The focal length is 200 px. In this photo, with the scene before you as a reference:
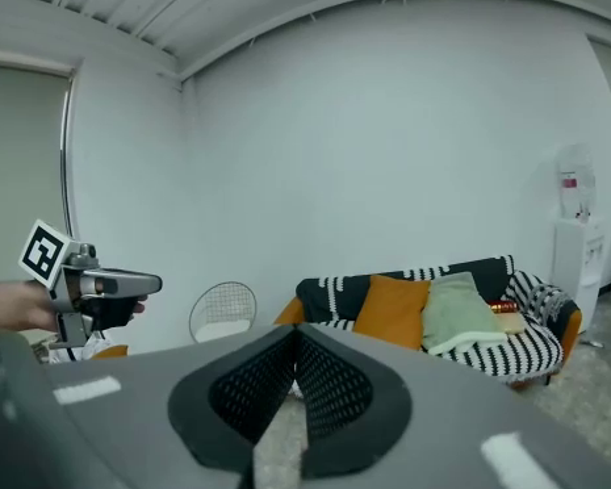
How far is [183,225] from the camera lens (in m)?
1.493

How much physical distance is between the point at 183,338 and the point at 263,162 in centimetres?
152.3

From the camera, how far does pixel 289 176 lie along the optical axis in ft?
4.579

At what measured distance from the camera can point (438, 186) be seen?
3.685ft

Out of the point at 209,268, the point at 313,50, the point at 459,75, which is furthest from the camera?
the point at 209,268

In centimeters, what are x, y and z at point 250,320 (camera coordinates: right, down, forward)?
(-42.1, 58.8, 145.8)

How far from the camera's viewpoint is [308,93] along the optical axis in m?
1.209

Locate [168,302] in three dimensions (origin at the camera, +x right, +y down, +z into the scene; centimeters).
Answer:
(-101.0, 45.1, 127.9)

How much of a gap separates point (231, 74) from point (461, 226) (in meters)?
2.183

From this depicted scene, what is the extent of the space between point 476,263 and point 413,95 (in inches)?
47.56

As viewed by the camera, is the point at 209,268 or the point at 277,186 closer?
the point at 277,186

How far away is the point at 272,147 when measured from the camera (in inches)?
54.37

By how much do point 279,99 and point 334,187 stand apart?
81.1 cm

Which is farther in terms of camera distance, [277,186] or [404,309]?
[277,186]

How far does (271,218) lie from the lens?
151.3 centimetres

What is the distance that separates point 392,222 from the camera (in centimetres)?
126.9

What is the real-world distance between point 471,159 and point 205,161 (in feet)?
6.828

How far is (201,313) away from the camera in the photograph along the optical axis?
56.95 inches

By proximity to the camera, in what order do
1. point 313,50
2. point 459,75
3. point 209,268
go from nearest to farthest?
point 459,75, point 313,50, point 209,268

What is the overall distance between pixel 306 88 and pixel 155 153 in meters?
1.274

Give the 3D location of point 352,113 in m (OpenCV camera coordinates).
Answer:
(0.328, -0.882, 1.166)

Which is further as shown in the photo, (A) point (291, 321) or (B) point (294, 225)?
(B) point (294, 225)

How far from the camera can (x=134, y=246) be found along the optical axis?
108.1 centimetres
